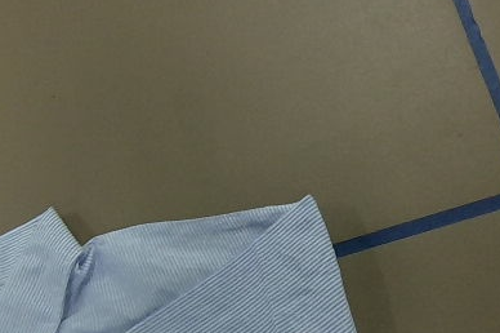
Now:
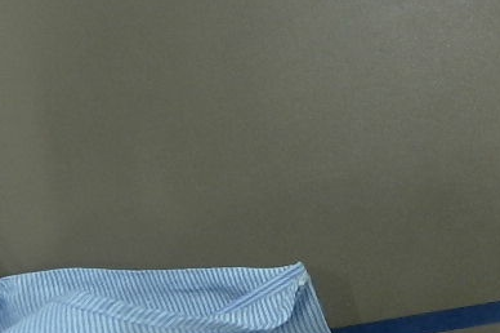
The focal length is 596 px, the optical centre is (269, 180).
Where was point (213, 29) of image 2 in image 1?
[230, 42]
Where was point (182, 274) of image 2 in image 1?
[227, 217]
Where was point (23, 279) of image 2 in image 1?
[111, 235]
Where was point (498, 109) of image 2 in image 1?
[441, 74]
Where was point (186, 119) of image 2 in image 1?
[217, 108]
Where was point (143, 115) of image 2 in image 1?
[186, 109]
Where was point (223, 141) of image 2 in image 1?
[247, 120]
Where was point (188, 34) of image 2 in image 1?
[213, 47]
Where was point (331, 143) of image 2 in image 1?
[325, 113]
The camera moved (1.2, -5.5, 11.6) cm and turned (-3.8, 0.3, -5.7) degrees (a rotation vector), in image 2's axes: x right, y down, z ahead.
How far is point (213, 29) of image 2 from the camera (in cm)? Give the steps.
Same point in image 1: (230, 42)
Lens distortion: small
Without the rotation = (230, 42) rotated by (3.8, -0.3, 5.7) degrees = (242, -4)
Disparity in y = -4 − 29 = -33 px
Pixels from centre = -4 − 180 = -184 px
Depth = (focal length × move down − pixels from centre × move ahead) / disparity = (596 × (-5.5) − (-184) × 11.6) / (-33) = (-3278 − (-2134.4)) / (-33) = -1143.6 / (-33) = 34.7 cm
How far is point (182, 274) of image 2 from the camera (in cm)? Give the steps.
Same point in image 1: (227, 217)
Lens distortion: small
Without the rotation = (227, 217) rotated by (3.8, -0.3, 5.7) degrees = (222, 173)
Disparity in y = 173 − 274 = -101 px
Pixels from centre = 173 − 180 = -7 px
Depth = (focal length × move down − pixels from centre × move ahead) / disparity = (596 × (-5.5) − (-7) × 11.6) / (-101) = (-3278 − (-81.2)) / (-101) = -3196.8 / (-101) = 31.7 cm
